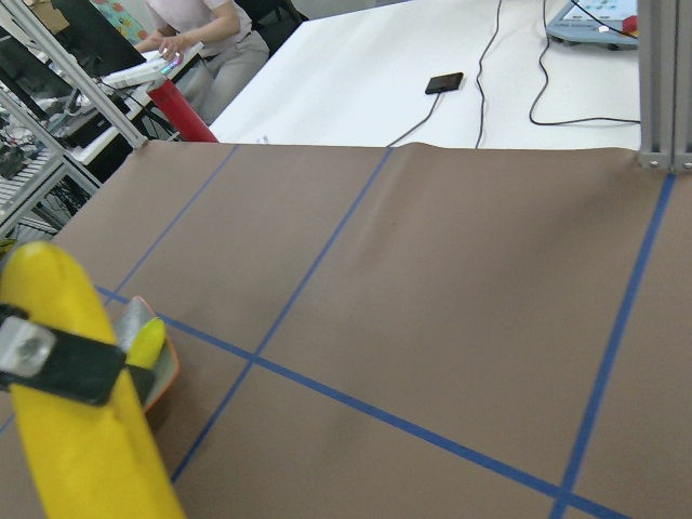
[request] How far off is the spot at pixel (61, 149) from whoever took this picture? I need it in centimetres.
[reply] Approximately 177.0cm
[request] Please determine how far apart the spot at pixel (29, 503) and the spot at pixel (260, 350) are. I need it in centimetres.
[reply] Approximately 38.6cm
[request] What is the distance between the camera and the spot at pixel (508, 428)? I need it in centimetres.
[reply] Approximately 46.3cm
[request] How much further away from here is the spot at pixel (260, 350) than the spot at pixel (370, 393)? I need it in centimetres.
[reply] Approximately 11.4cm
[request] What's the distance from my viewpoint to the spot at pixel (277, 478)? I need it in centimetres.
[reply] Approximately 53.9cm
[request] what depth is the spot at pixel (29, 503) at
I need it in centimetres.
[reply] Approximately 68.2cm
[request] How far does the spot at pixel (142, 158) lie from the point of view of this shot? I need it in centimetres.
[reply] Approximately 125.7cm
